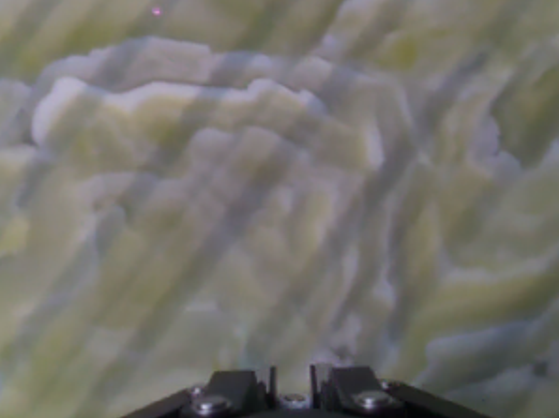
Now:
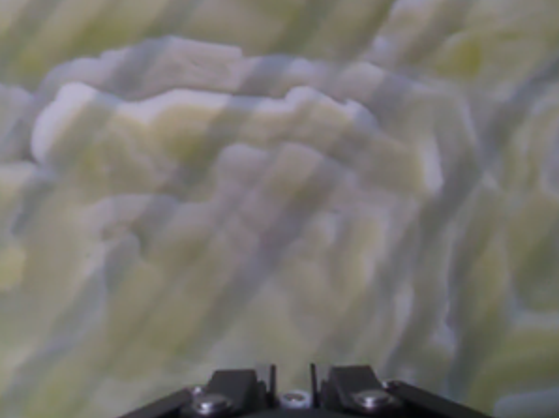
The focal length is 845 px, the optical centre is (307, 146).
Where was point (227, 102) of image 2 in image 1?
[198, 92]
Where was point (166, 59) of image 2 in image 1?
[145, 56]
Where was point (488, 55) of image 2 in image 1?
[422, 49]
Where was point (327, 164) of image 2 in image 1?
[284, 144]
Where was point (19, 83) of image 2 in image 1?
[20, 78]
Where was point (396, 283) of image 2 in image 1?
[344, 246]
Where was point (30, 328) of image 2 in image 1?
[34, 286]
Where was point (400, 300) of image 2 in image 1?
[347, 260]
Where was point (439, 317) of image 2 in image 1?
[380, 274]
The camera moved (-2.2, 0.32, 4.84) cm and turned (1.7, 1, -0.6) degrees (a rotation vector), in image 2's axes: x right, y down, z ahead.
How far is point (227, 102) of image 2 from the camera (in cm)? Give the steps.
In image 1: (198, 92)
Lens distortion: small
Corrected for the turn = (198, 92) rotated by (-1.7, -1, 0.6) degrees = (184, 116)
Shift in x = 184 - 227 = -43 px
Pixels from centre = 184 - 307 = -123 px
Depth = (focal length · move right - pixels from centre · move ahead) / shift = (845 · (-2.2) - (-123) · 4.84) / (-43) = (-1859 - (-595.32)) / (-43) = -1263.68 / (-43) = 29.4 cm
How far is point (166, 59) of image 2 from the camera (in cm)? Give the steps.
In image 1: (145, 56)
Lens distortion: small
Corrected for the turn = (145, 56) rotated by (-1.7, -1, 0.6) degrees = (131, 79)
Shift in x = 131 - 166 = -35 px
Pixels from centre = 131 - 307 = -176 px
Depth = (focal length · move right - pixels from centre · move ahead) / shift = (845 · (-2.2) - (-176) · 4.84) / (-35) = (-1859 - (-851.84)) / (-35) = -1007.16 / (-35) = 28.8 cm
